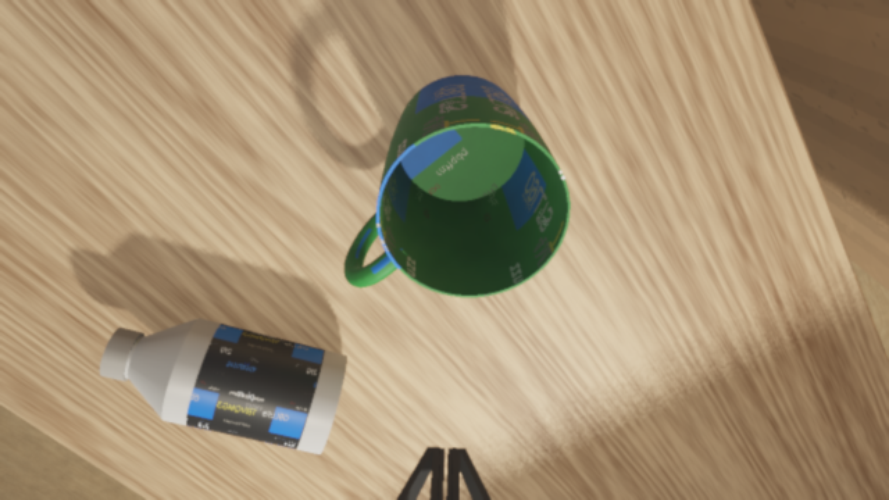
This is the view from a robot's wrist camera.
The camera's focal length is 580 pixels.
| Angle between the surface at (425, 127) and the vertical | 0 deg |
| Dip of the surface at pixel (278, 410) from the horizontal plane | 26 deg |
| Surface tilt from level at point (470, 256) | 88 deg |
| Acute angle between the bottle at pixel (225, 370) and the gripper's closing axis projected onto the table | 19 deg |
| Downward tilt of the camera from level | 60 deg |
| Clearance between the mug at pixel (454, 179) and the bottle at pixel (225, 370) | 9 centimetres |
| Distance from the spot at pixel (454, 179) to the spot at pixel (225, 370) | 17 centimetres |
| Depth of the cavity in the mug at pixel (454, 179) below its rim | 9 centimetres |
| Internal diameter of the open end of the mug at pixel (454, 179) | 8 centimetres |
